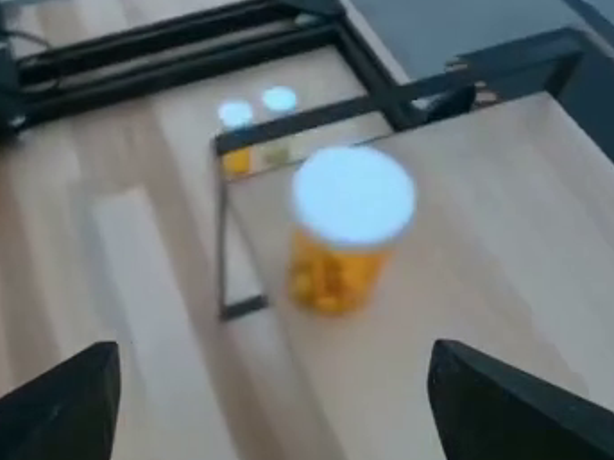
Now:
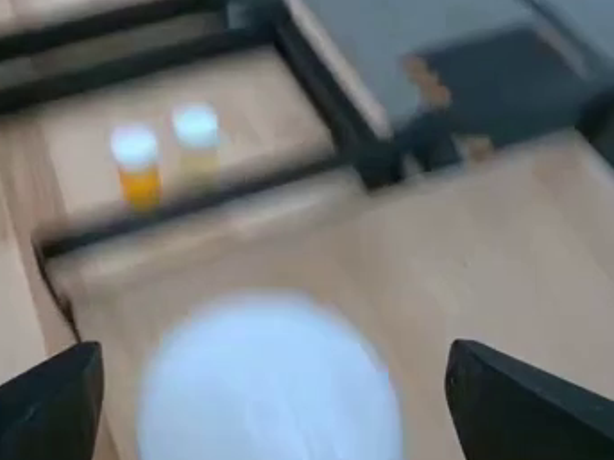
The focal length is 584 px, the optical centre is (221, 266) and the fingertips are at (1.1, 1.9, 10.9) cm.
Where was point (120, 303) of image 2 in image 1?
[237, 196]
